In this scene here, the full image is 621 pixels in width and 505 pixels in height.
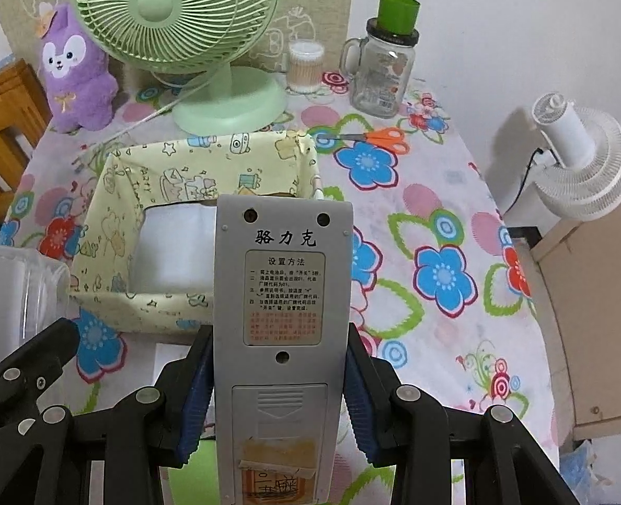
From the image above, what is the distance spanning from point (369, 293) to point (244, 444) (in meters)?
0.233

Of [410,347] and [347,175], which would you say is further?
[347,175]

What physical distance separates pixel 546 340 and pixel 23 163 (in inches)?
72.04

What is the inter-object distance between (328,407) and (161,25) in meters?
0.320

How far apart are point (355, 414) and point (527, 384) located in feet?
1.029

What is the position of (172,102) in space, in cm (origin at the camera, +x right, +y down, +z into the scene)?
(-20.1, -22.6, 41.2)

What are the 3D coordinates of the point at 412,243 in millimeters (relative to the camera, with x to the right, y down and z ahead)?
(113, -10, 346)

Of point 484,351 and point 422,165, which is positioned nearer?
point 484,351

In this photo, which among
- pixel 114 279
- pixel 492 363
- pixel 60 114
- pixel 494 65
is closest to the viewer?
pixel 114 279

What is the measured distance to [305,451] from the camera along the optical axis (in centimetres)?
10.2

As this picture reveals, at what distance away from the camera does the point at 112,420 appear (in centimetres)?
5.8

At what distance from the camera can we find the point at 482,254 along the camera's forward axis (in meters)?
0.349

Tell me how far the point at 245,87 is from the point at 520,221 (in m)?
1.241

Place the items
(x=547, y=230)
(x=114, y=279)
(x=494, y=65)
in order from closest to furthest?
(x=114, y=279) → (x=494, y=65) → (x=547, y=230)

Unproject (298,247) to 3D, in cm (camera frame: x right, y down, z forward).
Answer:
(-0.4, -0.2, 9.8)

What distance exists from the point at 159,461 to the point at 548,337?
1.489m

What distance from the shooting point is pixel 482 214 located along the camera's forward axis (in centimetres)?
37.9

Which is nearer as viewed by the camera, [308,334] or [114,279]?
[308,334]

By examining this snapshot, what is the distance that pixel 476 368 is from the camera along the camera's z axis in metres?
0.283

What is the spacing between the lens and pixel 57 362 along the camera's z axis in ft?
0.291

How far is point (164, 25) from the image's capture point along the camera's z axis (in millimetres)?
220

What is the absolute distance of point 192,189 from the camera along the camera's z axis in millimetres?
309

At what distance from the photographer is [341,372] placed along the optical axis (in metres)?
0.104
